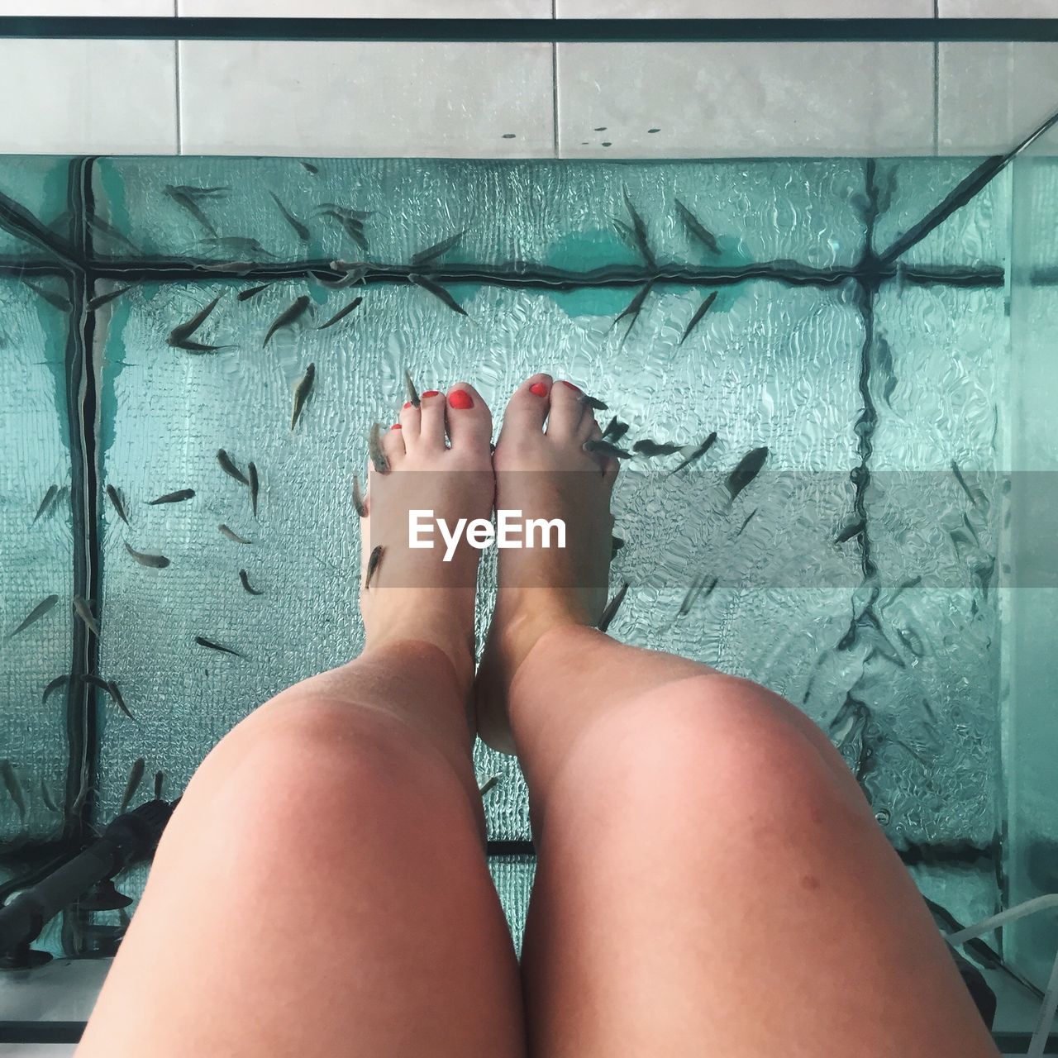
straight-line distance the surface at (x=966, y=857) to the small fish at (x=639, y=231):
466 mm
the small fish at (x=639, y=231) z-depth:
732 mm
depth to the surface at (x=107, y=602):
734 mm
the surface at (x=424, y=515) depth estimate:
725 mm
